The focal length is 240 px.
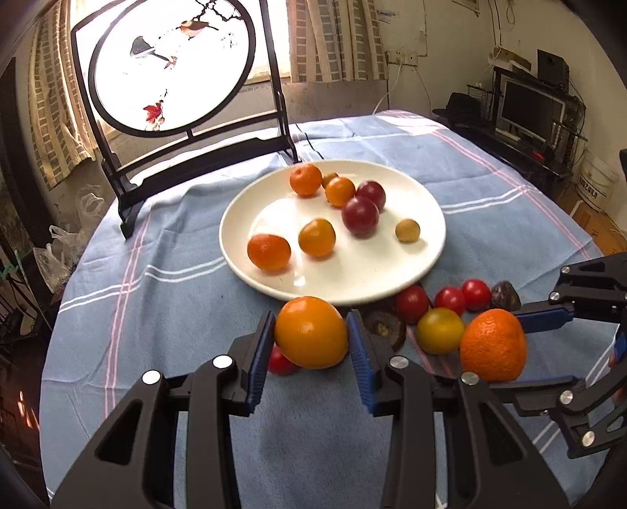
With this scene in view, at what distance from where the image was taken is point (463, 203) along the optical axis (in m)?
0.302

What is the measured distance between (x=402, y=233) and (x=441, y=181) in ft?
0.636

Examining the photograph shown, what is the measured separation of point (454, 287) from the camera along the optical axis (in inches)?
7.99

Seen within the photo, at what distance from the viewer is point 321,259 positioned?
246 millimetres

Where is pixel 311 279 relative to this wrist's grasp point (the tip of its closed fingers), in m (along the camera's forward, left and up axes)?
(0.099, -0.002, 0.014)

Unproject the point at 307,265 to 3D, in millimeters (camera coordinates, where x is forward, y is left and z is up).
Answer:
(243, 3, -8)

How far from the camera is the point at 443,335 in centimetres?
14.9

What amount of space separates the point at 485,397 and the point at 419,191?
0.275m

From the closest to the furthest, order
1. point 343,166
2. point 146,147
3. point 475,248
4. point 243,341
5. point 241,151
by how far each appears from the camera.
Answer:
point 243,341, point 475,248, point 343,166, point 241,151, point 146,147

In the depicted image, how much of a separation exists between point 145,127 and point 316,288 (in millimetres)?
387

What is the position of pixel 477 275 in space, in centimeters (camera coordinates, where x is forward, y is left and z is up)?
(21.1, -17.8, -1.9)

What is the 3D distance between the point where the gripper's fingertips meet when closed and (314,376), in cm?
6.9

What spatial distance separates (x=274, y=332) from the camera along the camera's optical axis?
0.110 m

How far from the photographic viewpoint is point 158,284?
0.242 meters

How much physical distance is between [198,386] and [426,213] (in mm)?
278

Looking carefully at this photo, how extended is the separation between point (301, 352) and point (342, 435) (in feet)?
0.302

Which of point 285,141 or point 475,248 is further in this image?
point 285,141

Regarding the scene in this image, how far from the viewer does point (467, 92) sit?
0.958m

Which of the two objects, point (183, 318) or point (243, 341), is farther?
point (183, 318)

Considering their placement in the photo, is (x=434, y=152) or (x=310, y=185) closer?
(x=310, y=185)

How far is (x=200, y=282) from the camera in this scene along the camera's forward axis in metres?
0.249

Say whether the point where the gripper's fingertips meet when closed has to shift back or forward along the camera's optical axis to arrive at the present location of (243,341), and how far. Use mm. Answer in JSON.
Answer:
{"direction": "back", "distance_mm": 36}

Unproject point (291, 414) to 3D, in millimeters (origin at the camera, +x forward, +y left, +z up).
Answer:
(149, 14, -115)

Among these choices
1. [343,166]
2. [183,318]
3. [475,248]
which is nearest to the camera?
[183,318]

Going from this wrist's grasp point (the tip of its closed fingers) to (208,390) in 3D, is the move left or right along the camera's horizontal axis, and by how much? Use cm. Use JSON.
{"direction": "left", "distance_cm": 3.1}

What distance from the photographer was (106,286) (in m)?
0.252

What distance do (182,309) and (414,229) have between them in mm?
258
